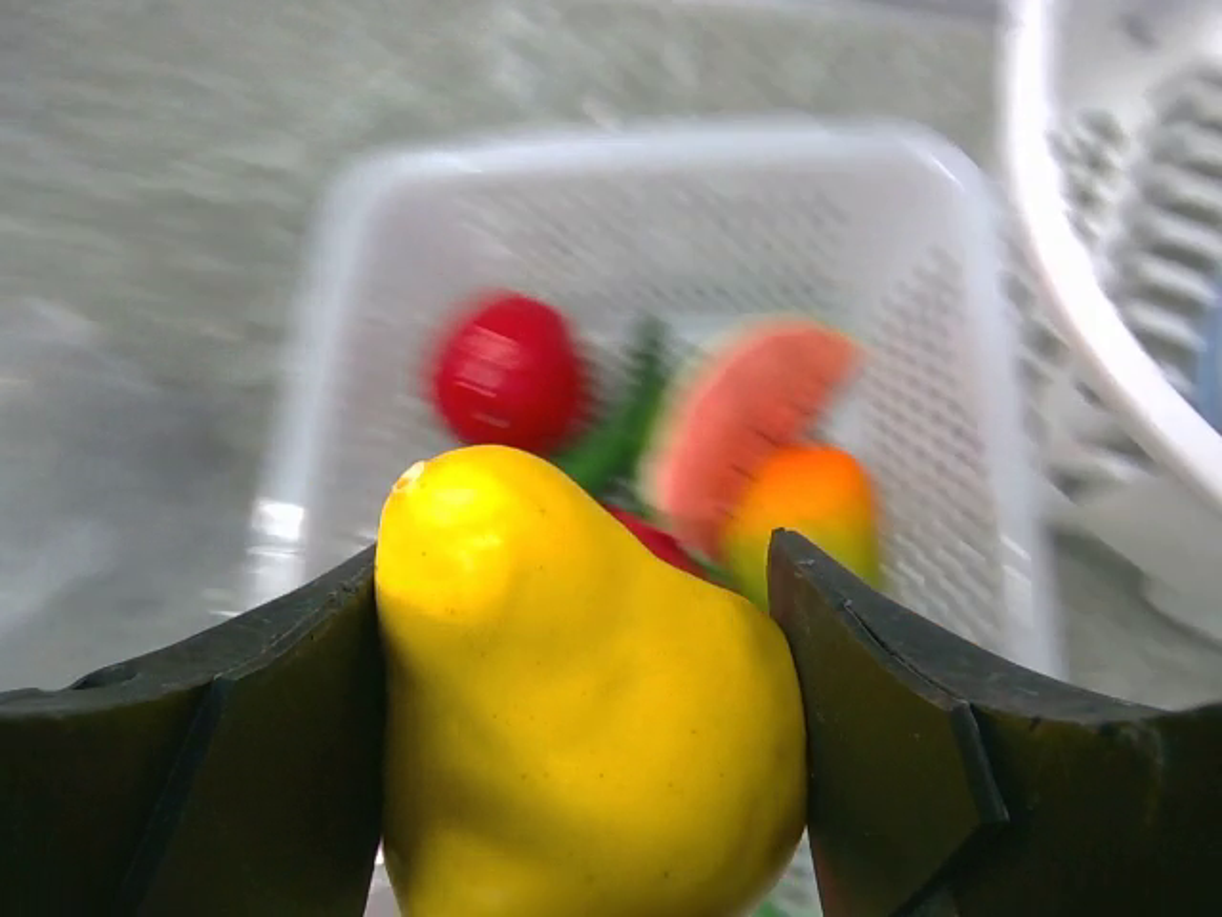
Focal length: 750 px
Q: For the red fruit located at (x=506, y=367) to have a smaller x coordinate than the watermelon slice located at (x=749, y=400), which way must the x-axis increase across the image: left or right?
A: right
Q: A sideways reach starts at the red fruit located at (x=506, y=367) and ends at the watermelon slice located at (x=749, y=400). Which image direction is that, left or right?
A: right
